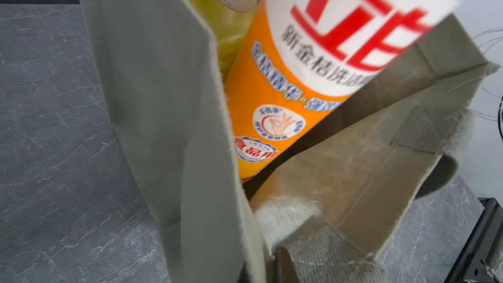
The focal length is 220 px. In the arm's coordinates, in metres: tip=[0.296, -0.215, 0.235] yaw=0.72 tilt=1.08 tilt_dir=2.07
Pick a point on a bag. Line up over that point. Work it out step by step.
Bag: pixel (338, 188)
Where the gripper would land: (196, 271)
Error right in the image ~ 0.049 m
Error up in the image ~ 0.034 m
Image right, in the arm's axes = (cos(yaw), sin(yaw)) = (cos(0.72), sin(0.72)) = (0.752, 0.659)
Image up, in the arm's axes = (-sin(yaw), cos(yaw)) = (-0.659, 0.752)
Move = error right * image right + error up * image up = 0.049 * (0.752, 0.659) + 0.034 * (-0.659, 0.752) = (0.014, 0.058) m
New position = tip + move = (0.296, -0.215) + (0.014, 0.058) = (0.310, -0.157) m
Length of the move = sqrt(0.014**2 + 0.058**2) = 0.060 m
Lined up to begin with (within 0.02 m)? 0.060 >= 0.02, so no
